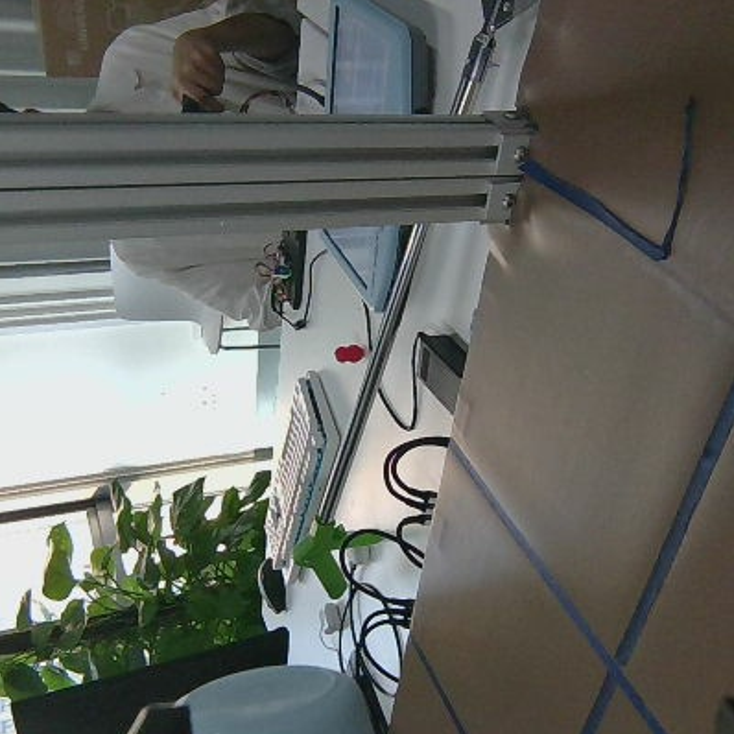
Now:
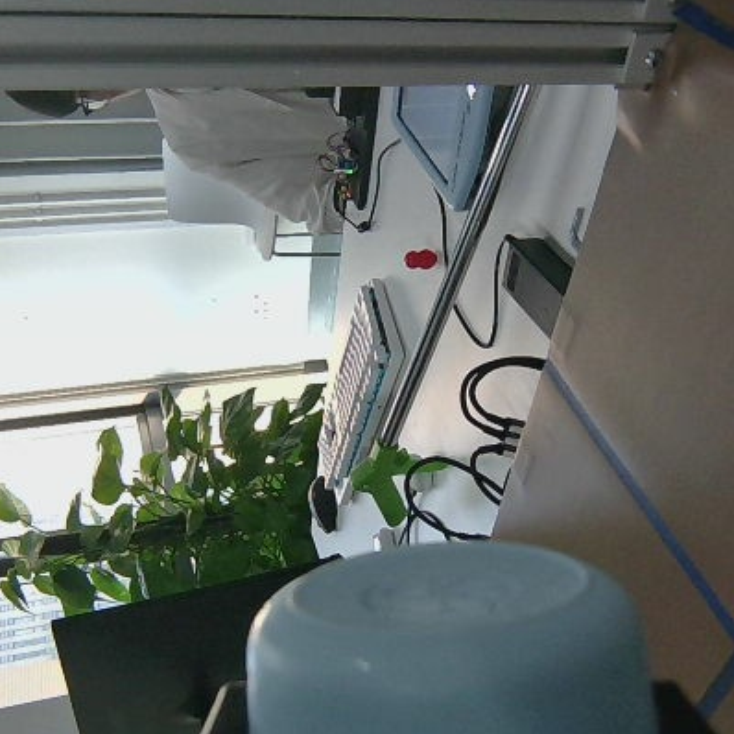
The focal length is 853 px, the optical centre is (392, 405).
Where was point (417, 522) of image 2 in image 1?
[358, 594]
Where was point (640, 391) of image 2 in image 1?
[522, 462]
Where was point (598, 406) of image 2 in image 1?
[493, 476]
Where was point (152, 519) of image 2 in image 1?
[104, 613]
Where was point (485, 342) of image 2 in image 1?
[408, 425]
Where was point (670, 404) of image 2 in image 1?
[544, 471]
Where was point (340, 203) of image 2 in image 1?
[277, 304]
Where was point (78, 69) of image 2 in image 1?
[53, 229]
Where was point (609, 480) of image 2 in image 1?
[505, 538]
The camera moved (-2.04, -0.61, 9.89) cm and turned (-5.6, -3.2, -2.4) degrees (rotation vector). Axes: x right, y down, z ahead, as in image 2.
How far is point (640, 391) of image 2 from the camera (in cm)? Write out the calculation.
In image 1: (522, 462)
Lens distortion: small
With the camera's turn undone = (522, 462) rotated by (5.6, 3.2, 2.4) degrees = (570, 385)
Parallax in x = 570 - 640 = -70 px
Pixels from centre = 570 - 392 = 178 px
Depth = (focal length × move right - pixels from centre × move ahead) / parallax = (853 × (-2.04) - 178 × 9.89) / (-70) = (-1740.12 - 1760.42) / (-70) = -3500.54 / (-70) = 50.0 cm
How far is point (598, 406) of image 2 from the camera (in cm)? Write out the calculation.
In image 1: (493, 476)
Lens distortion: small
With the camera's turn undone = (493, 476) rotated by (5.6, 3.2, 2.4) degrees = (540, 398)
Parallax in x = 540 - 598 = -58 px
Pixels from centre = 540 - 392 = 148 px
Depth = (focal length × move right - pixels from centre × move ahead) / parallax = (853 × (-2.04) - 148 × 9.89) / (-58) = (-1740.12 - 1463.72) / (-58) = -3203.84 / (-58) = 55.2 cm
